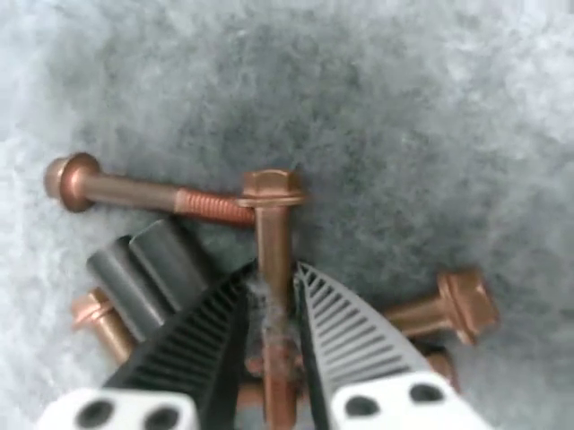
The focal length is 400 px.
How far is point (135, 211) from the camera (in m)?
0.14
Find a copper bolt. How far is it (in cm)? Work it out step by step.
Pixel: (463, 308)
Edge pixels: (415, 336), (486, 288)
Size in the image = √((486 - 415)² + (336 - 288)²) = 86 px
Actual size ≈ 2.2 cm
Distance from the camera = focal length × actual size / size in the image = 400 × 2.2 / 86 = 10.2 cm
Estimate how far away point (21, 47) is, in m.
0.15
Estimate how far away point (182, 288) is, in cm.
12.5
